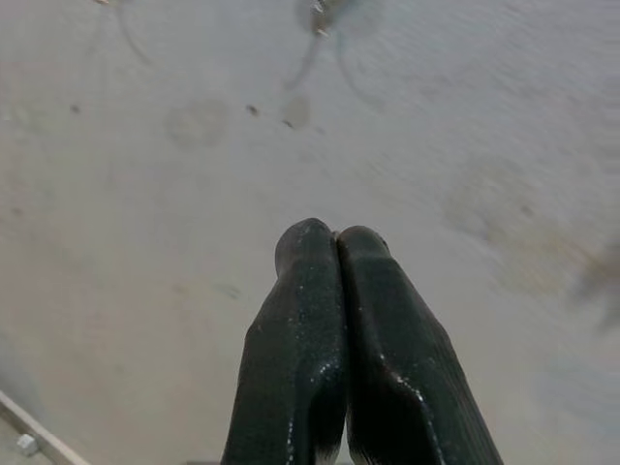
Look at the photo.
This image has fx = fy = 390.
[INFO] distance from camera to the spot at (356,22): 25.7cm.
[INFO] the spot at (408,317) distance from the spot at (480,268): 22.9cm.
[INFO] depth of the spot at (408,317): 6.4cm.
